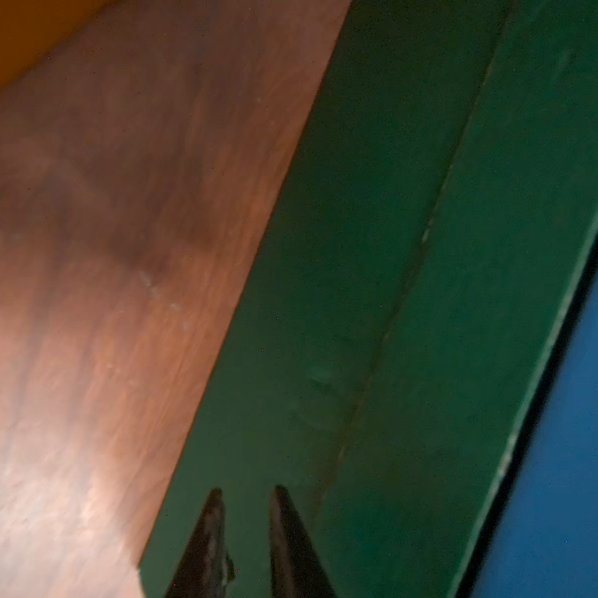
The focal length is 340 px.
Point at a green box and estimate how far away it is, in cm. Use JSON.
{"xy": [400, 259], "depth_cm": 10.6}
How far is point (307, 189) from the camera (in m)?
0.148
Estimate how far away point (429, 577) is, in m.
0.078
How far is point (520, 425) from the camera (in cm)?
7.4
